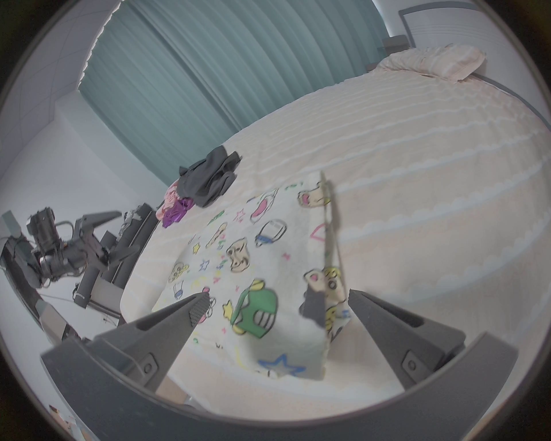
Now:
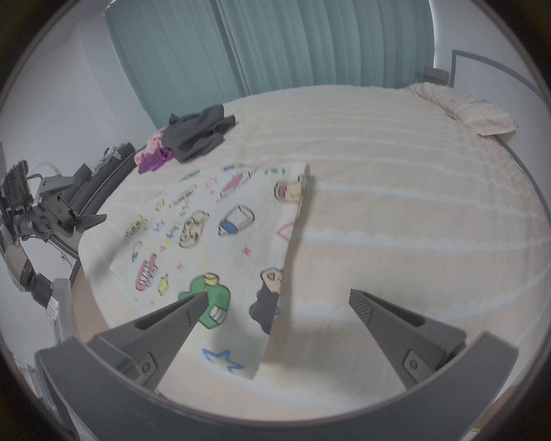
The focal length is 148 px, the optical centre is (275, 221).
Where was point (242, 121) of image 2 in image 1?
[245, 154]
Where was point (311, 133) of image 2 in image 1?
[314, 143]
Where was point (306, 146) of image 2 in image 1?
[315, 156]
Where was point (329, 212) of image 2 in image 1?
[362, 208]
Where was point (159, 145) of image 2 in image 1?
[177, 198]
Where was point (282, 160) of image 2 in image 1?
[298, 175]
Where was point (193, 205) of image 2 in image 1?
[229, 238]
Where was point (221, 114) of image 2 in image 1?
[225, 153]
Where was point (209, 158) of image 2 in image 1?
[228, 195]
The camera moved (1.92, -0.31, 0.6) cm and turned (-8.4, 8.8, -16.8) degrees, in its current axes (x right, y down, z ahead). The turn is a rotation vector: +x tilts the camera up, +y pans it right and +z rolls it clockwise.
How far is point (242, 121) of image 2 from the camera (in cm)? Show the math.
Same point in image 1: (245, 154)
Lens distortion: too large to triangulate
Estimated depth ≈ 49.2 cm
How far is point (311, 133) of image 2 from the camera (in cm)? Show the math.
Same point in image 1: (314, 143)
Lens distortion: too large to triangulate
Estimated depth ≈ 30.5 cm
